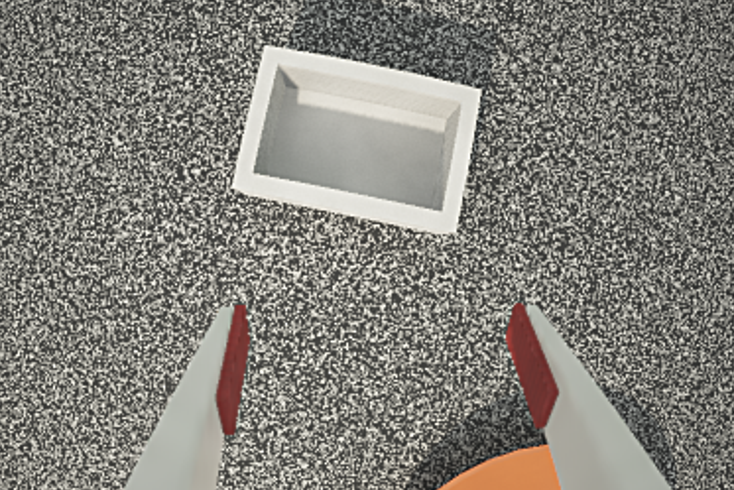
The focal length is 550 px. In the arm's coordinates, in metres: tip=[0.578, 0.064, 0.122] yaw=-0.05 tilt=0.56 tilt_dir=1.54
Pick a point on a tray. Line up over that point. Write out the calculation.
Tray: pixel (357, 140)
Spot straight below the gripper: (358, 278)
Offset right in the picture ≈ -0.001 m
Offset up in the picture ≈ 0.063 m
Picture right, in the arm's axes = (cos(yaw), sin(yaw)) = (cos(-0.05), sin(-0.05)) = (0.999, -0.050)
Picture up, in the arm's axes = (-sin(yaw), cos(yaw)) = (0.050, 0.999)
Move = offset right * picture right + offset up * picture up = -0.001 * (0.999, -0.050) + 0.063 * (0.050, 0.999) = (0.002, 0.063) m
Target = tip + move = (0.578, 0.064) + (0.002, 0.063) = (0.580, 0.127) m
Length of the move = sqrt(0.002^2 + 0.063^2) = 0.063 m
Already lined up (within 0.02 m)? 0.063 >= 0.02, so no
